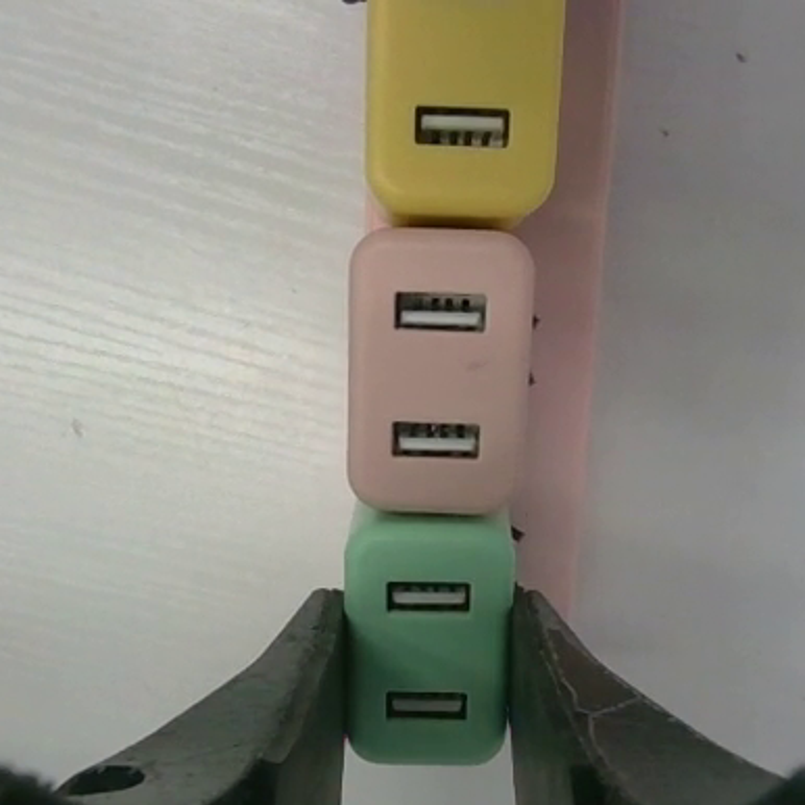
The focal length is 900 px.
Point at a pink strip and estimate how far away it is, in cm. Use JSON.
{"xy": [562, 234], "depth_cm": 19.1}
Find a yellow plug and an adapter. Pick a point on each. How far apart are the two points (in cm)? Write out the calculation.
Yellow plug: pixel (464, 53), depth ~ 11.6 cm
Adapter: pixel (438, 280), depth ~ 12.3 cm
Difference across the image ~ 2.8 cm
Depth difference = 12.3 - 11.6 = 0.7 cm
Total distance = sqrt(difference across the image**2 + depth difference**2) = sqrt(2.8**2 + 0.7**2) = 2.9 cm
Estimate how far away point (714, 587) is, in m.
0.21
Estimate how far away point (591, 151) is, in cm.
18.6
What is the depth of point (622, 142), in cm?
18.6
